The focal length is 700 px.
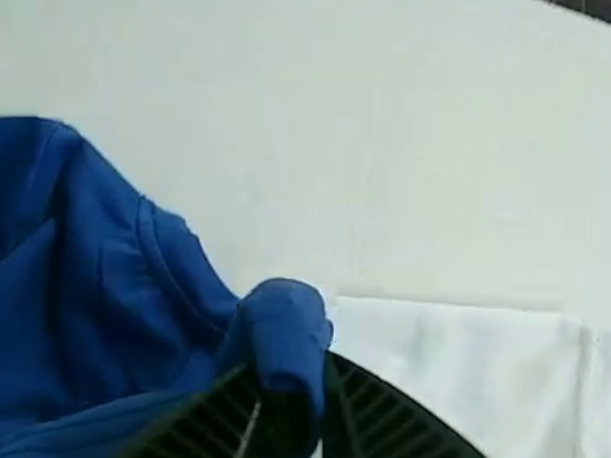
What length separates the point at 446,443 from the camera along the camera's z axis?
0.339 feet

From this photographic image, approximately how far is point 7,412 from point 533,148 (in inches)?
11.46

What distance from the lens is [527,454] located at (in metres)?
0.306

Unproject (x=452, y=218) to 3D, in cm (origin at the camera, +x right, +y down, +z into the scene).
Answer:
(7.6, -0.5, 36.1)

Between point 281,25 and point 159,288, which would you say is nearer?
point 159,288

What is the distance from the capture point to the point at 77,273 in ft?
0.957

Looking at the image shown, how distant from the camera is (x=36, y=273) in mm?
293

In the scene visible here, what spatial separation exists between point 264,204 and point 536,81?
0.184 m

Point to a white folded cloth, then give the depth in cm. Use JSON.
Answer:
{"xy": [493, 377], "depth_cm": 31.4}

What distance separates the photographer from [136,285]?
0.954 ft

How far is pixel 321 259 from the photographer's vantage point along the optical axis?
33.7 cm

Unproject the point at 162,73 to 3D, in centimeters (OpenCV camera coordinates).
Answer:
(-6.9, -7.5, 35.4)

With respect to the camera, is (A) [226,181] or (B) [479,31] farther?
(B) [479,31]

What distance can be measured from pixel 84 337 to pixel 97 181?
0.067m

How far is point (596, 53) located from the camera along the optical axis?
425 millimetres

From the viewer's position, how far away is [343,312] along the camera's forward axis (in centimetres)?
31.3

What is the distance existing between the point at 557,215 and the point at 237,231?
175 mm
